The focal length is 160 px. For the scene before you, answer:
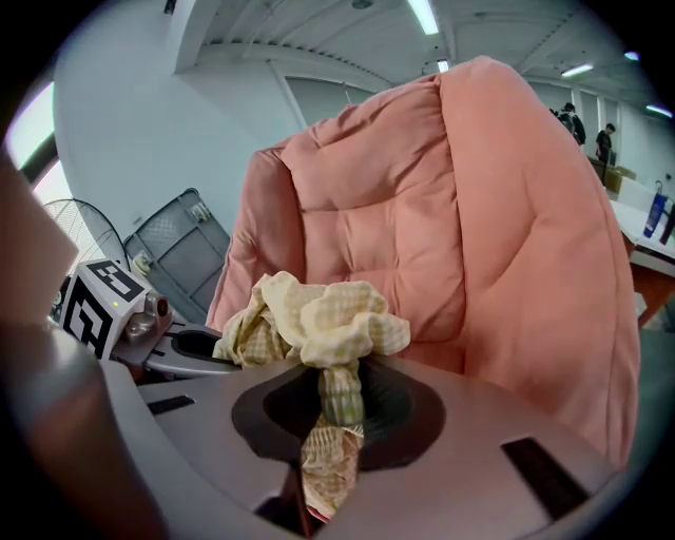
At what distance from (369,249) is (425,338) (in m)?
0.204

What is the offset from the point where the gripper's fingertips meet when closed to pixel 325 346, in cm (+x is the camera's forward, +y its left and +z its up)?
(-2.3, 0.1, 1.1)

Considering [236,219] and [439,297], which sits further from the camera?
[236,219]

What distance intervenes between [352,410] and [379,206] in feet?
1.052

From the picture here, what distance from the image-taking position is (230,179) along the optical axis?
118.5 centimetres

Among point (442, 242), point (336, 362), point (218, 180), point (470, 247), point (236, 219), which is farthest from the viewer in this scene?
point (218, 180)

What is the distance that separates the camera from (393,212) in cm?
28.9

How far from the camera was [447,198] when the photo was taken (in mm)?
224

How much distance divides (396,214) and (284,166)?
30.7 centimetres

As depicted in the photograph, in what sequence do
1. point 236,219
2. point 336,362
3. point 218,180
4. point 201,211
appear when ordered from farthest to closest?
1. point 218,180
2. point 201,211
3. point 236,219
4. point 336,362

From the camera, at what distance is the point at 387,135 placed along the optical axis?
22.2cm

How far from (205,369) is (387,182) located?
364 mm

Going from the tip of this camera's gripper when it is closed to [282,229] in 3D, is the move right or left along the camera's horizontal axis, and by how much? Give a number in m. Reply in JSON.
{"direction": "left", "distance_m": 0.131}

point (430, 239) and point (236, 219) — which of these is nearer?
point (430, 239)

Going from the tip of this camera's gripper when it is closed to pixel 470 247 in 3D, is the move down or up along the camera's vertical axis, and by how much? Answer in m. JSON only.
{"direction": "up", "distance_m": 0.089}

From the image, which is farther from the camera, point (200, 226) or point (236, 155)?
point (236, 155)

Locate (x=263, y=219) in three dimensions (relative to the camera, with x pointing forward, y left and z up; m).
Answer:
(0.354, 0.182, 0.123)

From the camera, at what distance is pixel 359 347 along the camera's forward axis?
0.086m

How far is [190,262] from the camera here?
940 mm

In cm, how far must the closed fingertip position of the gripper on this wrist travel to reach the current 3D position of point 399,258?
24.0

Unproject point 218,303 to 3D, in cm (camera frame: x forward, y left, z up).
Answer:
(32.6, 28.7, -7.7)

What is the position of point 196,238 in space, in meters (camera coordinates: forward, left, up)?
(0.954, 1.068, 0.242)

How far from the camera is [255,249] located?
35.9cm

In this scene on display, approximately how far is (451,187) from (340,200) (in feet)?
0.716

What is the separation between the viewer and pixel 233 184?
47.82 inches

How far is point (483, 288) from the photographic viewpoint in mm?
182

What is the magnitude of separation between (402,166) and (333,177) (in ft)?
0.447
